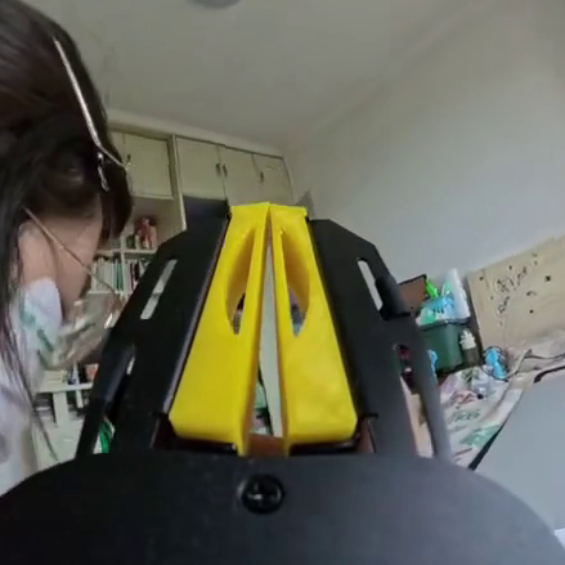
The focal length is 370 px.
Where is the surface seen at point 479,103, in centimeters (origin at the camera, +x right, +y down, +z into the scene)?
(237.3, -202.1, 363.7)

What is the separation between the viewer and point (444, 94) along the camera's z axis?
3.975m

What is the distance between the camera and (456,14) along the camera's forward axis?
3.473 m

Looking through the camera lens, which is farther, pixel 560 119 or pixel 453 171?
pixel 453 171

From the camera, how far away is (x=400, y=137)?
4.569 metres

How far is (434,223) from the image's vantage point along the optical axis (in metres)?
4.299

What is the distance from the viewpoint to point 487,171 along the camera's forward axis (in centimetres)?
369.6

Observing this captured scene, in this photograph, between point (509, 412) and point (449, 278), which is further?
point (449, 278)

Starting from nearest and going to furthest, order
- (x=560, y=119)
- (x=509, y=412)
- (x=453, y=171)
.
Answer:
1. (x=509, y=412)
2. (x=560, y=119)
3. (x=453, y=171)

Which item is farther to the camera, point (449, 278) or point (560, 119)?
point (449, 278)

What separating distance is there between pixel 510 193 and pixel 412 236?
4.520 ft

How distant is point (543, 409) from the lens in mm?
1803

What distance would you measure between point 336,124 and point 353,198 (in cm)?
130.0

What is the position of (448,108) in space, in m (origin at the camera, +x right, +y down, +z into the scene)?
(2.111, -2.091, 3.967)

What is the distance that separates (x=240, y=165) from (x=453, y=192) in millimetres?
3224

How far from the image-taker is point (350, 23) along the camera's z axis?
3567mm

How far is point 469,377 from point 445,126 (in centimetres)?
294.2

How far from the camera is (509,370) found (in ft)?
10.096

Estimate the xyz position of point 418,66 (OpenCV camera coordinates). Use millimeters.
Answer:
(1893, -2842, 4188)

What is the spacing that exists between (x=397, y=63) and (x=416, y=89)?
1.543ft

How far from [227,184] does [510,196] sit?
12.626 feet

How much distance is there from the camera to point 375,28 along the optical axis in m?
3.676

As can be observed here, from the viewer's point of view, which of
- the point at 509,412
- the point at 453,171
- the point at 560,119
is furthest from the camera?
the point at 453,171
